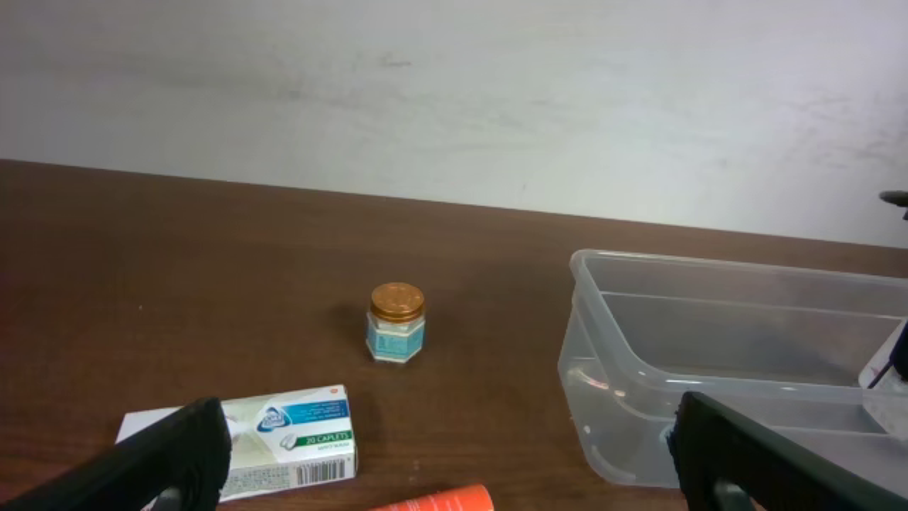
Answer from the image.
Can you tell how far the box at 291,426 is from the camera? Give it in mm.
260 millimetres.
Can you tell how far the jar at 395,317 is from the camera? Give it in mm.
331 millimetres.
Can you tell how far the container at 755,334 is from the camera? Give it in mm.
369 millimetres.
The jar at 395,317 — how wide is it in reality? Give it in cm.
4.2 centimetres.
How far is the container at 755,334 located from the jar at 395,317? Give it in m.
0.288 metres.
